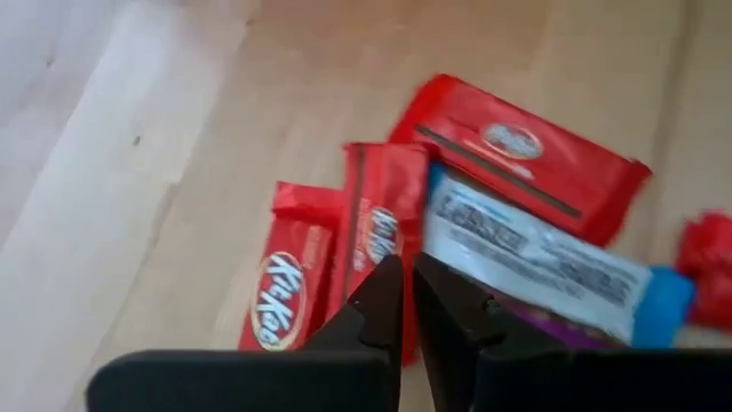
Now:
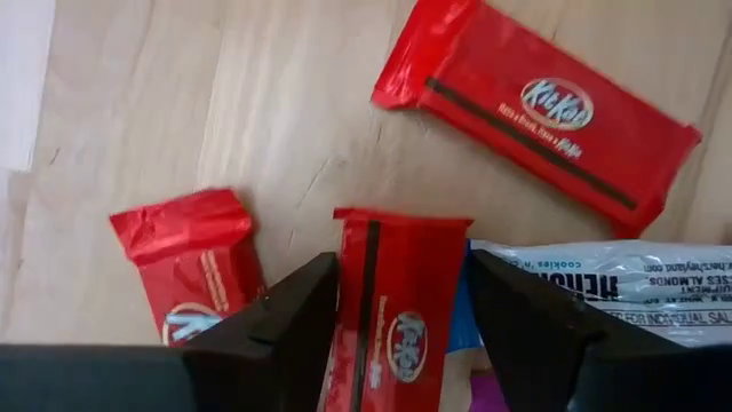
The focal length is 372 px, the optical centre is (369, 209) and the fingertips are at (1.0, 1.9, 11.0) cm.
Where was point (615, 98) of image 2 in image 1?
[560, 137]
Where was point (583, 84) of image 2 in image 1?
[534, 128]
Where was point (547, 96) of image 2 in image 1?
[504, 136]
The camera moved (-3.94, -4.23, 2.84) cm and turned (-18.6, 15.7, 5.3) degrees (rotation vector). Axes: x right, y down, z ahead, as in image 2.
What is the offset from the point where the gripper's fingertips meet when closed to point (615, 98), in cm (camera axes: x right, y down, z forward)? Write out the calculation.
In image 1: (560, 137)
Lens distortion: small
Corrected for the turn = (560, 137) rotated by (18.6, -15.7, -5.3) degrees = (446, -2)
Shift in x = 446 - 615 = -169 px
Pixels from centre = 446 - 369 = 77 px
Depth = (focal length * move right - pixels from centre * move ahead) / shift = (372 * (-3.94) - 77 * 2.84) / (-169) = (-1465.68 - 218.68) / (-169) = -1684.36 / (-169) = 10.0 cm
Right of the camera = (x - centre x) * depth / focal length = (615 - 369) * 10.0 / 372 = 6.6 cm
Down from the camera = (y - centre y) * depth / focal length = (98 - 209) * 10.0 / 372 = -3.0 cm
Offset = (right, down, depth) - fingertips = (6.6, -3.0, 10.0) - (1.0, 1.9, 11.0) = (5.6, -4.9, -1.0) cm
Between the fingers? no
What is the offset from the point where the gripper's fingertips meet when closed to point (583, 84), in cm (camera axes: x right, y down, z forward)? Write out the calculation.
In image 1: (534, 128)
Lens distortion: small
Corrected for the turn = (534, 128) rotated by (18.6, -15.7, -5.3) degrees = (422, -13)
Shift in x = 422 - 583 = -161 px
Pixels from centre = 422 - 369 = 53 px
Depth = (focal length * move right - pixels from centre * move ahead) / shift = (372 * (-3.94) - 53 * 2.84) / (-161) = (-1465.68 - 150.52) / (-161) = -1616.2 / (-161) = 10.0 cm
Right of the camera = (x - centre x) * depth / focal length = (583 - 369) * 10.0 / 372 = 5.8 cm
Down from the camera = (y - centre y) * depth / focal length = (84 - 209) * 10.0 / 372 = -3.4 cm
Offset = (right, down, depth) - fingertips = (5.8, -3.4, 10.0) - (1.0, 1.9, 11.0) = (4.8, -5.3, -1.0) cm
Between the fingers? no
